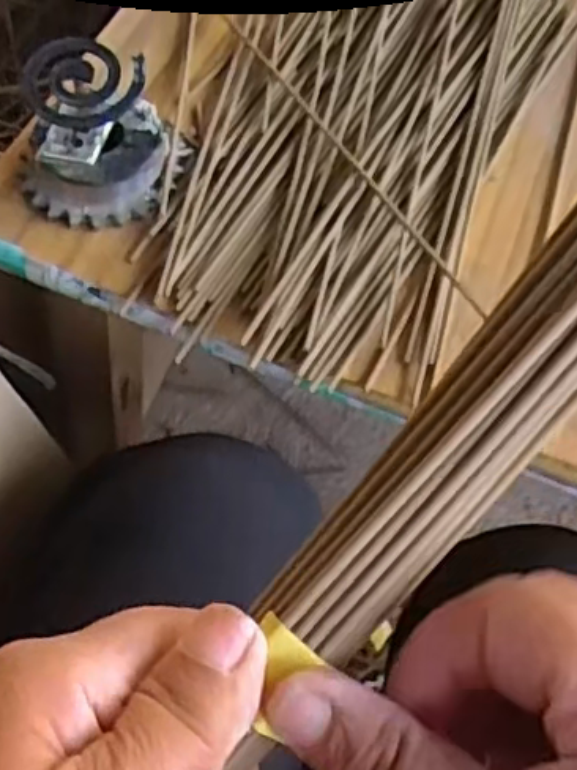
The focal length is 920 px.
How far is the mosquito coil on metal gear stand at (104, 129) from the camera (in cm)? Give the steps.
Edge pixels: (93, 39), (93, 229)
Actual span ~ 10.0 cm
Apparent span = 229 - 39 = 190 px
Depth = focal length * actual span / apparent span = 920 * 10.0 / 190 = 48.4 cm
